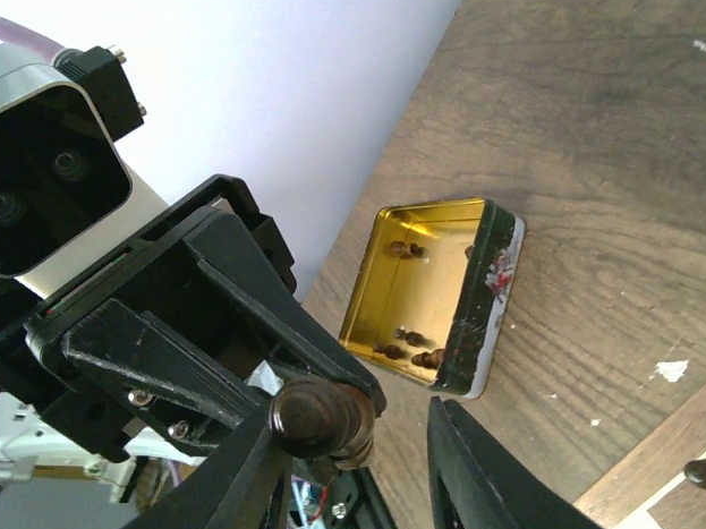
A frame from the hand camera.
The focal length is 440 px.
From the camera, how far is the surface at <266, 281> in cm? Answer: Approximately 13.4 centimeters.
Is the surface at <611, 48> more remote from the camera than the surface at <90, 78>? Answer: Yes.
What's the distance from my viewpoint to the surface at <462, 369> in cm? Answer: Approximately 36.4 centimeters.
